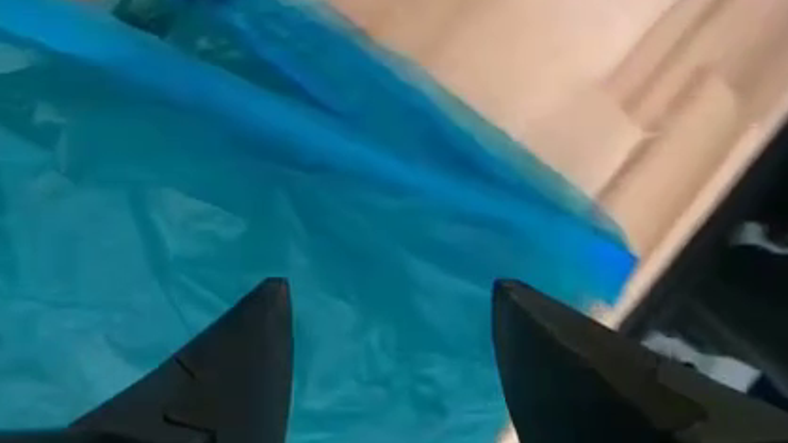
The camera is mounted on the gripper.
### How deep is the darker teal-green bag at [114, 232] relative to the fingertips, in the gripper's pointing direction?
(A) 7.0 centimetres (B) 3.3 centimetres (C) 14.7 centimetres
A

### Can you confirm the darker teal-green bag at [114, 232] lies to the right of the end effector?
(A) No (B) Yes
A

